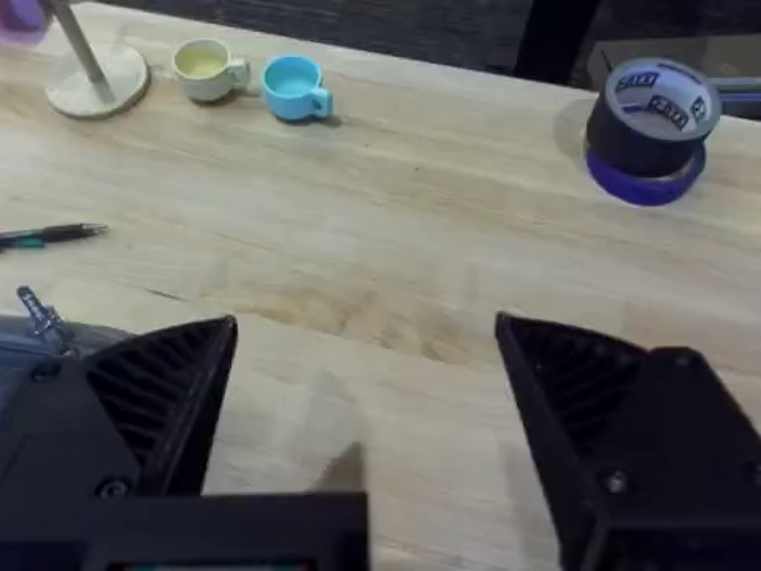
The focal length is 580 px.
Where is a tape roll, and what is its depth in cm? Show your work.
Position in the image: (657, 111)
Edge pixels: (625, 174), (680, 63)
Size in pixels = sqrt((680 - 625)**2 + (174 - 63)**2) = 124 px
Actual size ~ 10.5 cm
Depth = focal length * actual size / size in pixels = 580 * 10.5 / 124 = 49.1 cm
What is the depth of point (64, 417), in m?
0.127
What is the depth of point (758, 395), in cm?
43.3
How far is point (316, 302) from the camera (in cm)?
47.2
